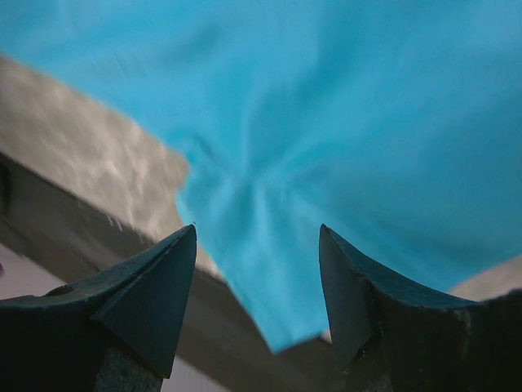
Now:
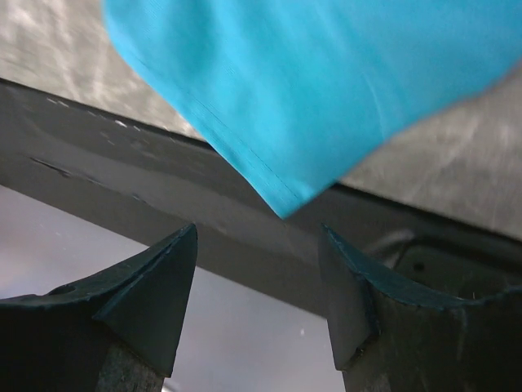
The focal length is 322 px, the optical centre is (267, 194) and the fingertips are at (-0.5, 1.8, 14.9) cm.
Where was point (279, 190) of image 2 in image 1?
[276, 329]
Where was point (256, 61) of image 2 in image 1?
[276, 249]
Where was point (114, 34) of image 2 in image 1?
[181, 207]
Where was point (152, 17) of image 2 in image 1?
[211, 207]
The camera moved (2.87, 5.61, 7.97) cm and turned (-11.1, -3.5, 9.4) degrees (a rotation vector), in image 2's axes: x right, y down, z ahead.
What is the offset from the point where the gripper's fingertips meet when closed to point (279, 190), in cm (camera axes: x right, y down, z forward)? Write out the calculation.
In image 1: (276, 329)
Lens distortion: small
Corrected for the turn = (276, 329) rotated by (11.1, 3.5, -9.4) degrees = (310, 257)
Disparity in y = 257 − 190 = 67 px
Pixels from centre = 257 − 194 = 63 px
Depth = (focal length × move down − pixels from centre × move ahead) ÷ disparity = (322 × 5.61 − 63 × 7.97) ÷ 67 = (1806.42 − 502.11) ÷ 67 = 1304.31 ÷ 67 = 19.5 cm
Right of the camera = (x − centre x) × depth ÷ focal length = (279 − 267) × 19.5 ÷ 322 = 0.7 cm
Down from the camera = (y − centre y) × depth ÷ focal length = (190 − 194) × 19.5 ÷ 322 = -0.2 cm
Offset = (right, down, depth) − fingertips = (0.7, -0.2, 19.5) − (-0.5, 1.8, 14.9) = (1.2, -2.0, 4.6) cm
Would the fingertips close on that exact spot? no
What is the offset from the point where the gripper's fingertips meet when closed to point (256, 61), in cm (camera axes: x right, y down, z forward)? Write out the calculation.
In image 1: (276, 249)
Lens distortion: small
Corrected for the turn = (276, 249) rotated by (11.1, 3.5, -9.4) degrees = (299, 183)
Disparity in y = 183 − 61 = 122 px
Pixels from centre = 183 − 194 = -11 px
Depth = (focal length × move down − pixels from centre × move ahead) ÷ disparity = (322 × 5.61 − (-11) × 7.97) ÷ 122 = (1806.42 − (-87.67)) ÷ 122 = 1894.09 ÷ 122 = 15.5 cm
Right of the camera = (x − centre x) × depth ÷ focal length = (256 − 267) × 15.5 ÷ 322 = -0.5 cm
Down from the camera = (y − centre y) × depth ÷ focal length = (61 − 194) × 15.5 ÷ 322 = -6.4 cm
Offset = (right, down, depth) − fingertips = (-0.5, -6.4, 15.5) − (-0.5, 1.8, 14.9) = (0.0, -8.2, 0.6) cm
Would the fingertips close on that exact spot? no
